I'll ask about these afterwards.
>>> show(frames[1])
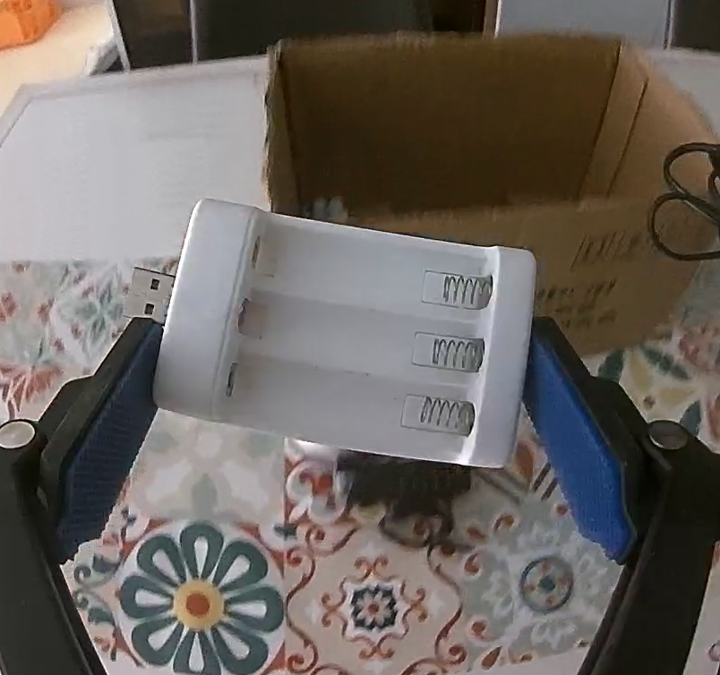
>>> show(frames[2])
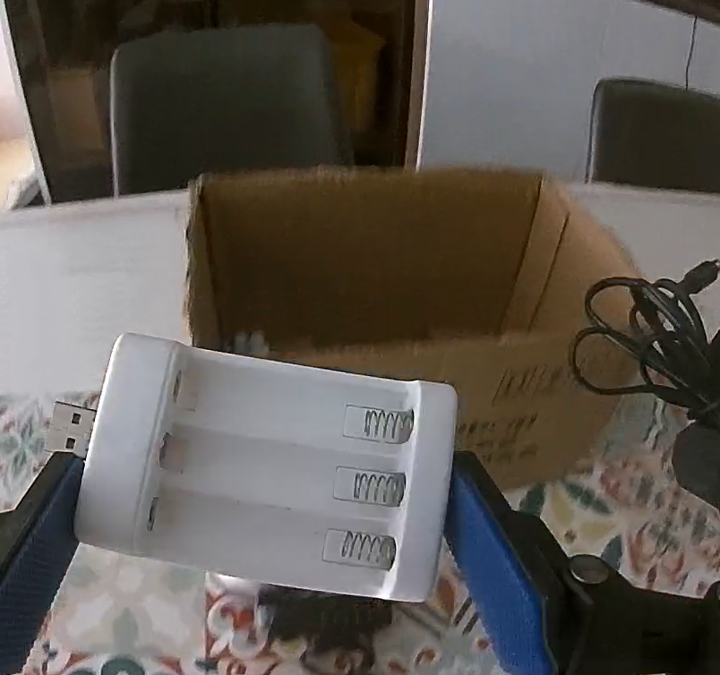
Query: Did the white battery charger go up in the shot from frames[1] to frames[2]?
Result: No
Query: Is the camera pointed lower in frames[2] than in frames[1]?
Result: No
